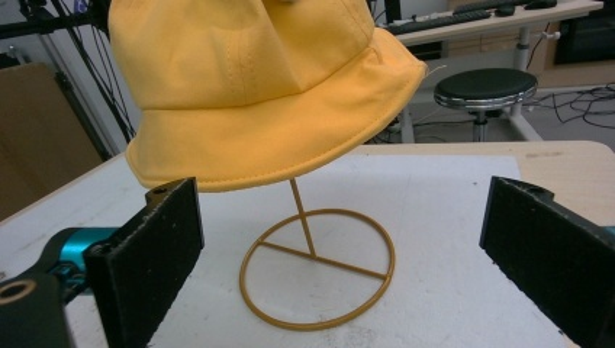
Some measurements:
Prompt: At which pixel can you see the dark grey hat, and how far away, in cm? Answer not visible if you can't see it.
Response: not visible

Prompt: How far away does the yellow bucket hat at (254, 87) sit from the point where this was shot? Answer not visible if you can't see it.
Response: Roughly 17 cm from the viewpoint.

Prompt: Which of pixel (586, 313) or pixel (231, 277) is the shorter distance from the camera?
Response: Pixel (586, 313) is nearer.

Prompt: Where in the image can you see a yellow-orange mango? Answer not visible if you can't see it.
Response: not visible

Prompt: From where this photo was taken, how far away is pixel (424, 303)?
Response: It's 26 cm away.

